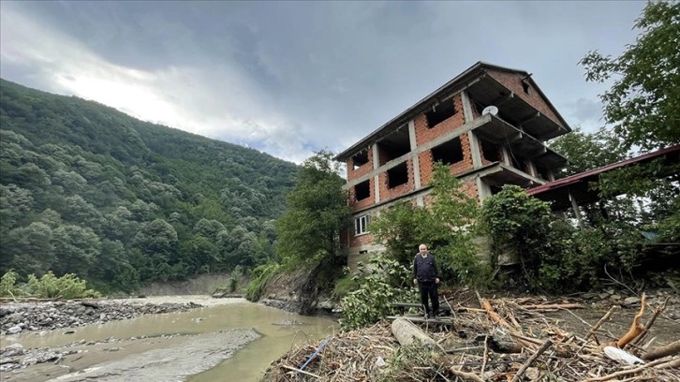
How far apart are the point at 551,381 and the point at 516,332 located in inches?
68.3

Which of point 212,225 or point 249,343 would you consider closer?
point 249,343

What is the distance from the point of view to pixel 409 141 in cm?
2017

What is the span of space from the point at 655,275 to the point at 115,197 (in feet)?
265

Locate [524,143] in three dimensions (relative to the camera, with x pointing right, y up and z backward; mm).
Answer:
(10923, 2793, -16969)

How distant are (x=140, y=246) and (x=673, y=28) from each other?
71544 mm

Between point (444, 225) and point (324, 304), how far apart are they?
9880 mm

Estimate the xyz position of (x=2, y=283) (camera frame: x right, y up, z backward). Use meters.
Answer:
(-26.36, -7.20, -22.44)

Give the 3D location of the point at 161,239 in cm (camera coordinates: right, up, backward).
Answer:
(-3689, -997, -5941)

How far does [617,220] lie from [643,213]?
11.0 feet

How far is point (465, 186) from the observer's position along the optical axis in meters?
14.5

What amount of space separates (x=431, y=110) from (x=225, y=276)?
200ft

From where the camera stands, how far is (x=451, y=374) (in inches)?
129

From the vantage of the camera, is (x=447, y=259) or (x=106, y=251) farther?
(x=106, y=251)

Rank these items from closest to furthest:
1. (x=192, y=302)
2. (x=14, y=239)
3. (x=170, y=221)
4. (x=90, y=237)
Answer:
(x=192, y=302), (x=14, y=239), (x=90, y=237), (x=170, y=221)

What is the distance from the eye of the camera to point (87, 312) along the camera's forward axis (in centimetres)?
1777

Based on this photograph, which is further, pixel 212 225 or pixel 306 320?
pixel 212 225

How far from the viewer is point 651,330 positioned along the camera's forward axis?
224 inches

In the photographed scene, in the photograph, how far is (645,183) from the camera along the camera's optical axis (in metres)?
7.51

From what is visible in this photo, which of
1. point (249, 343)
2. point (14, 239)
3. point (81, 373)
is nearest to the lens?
point (81, 373)

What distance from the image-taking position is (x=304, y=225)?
18.6 metres

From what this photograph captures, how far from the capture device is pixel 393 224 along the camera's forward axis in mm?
13031

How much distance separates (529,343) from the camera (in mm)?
3932
